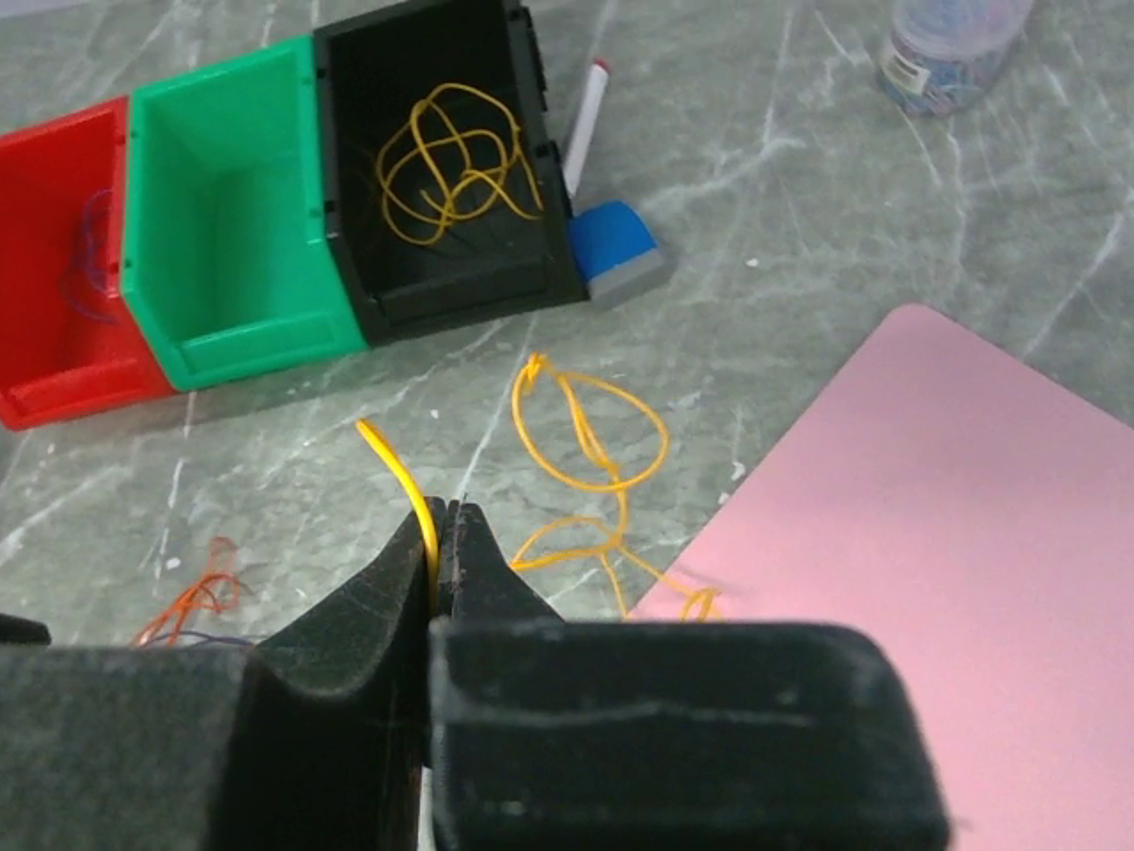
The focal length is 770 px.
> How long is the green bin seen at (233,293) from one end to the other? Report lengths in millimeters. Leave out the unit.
185
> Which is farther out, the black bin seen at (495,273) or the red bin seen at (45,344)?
red bin
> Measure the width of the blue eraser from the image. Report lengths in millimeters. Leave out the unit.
43
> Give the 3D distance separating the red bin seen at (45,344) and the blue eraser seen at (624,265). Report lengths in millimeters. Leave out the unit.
379
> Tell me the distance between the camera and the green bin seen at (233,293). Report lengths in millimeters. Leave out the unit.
495
